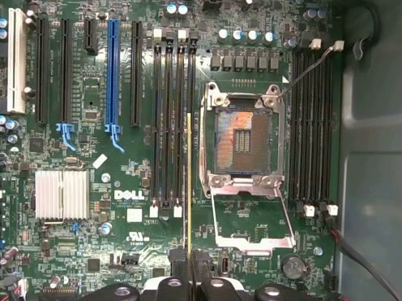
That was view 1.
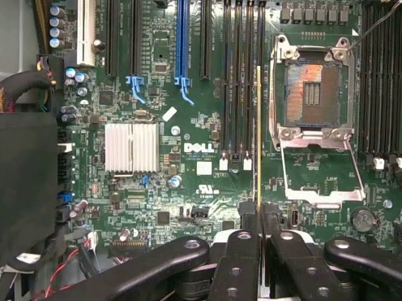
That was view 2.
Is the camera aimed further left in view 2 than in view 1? Yes
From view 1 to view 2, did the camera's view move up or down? Down
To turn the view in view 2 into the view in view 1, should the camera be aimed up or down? Up
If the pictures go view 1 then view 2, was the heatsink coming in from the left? Yes
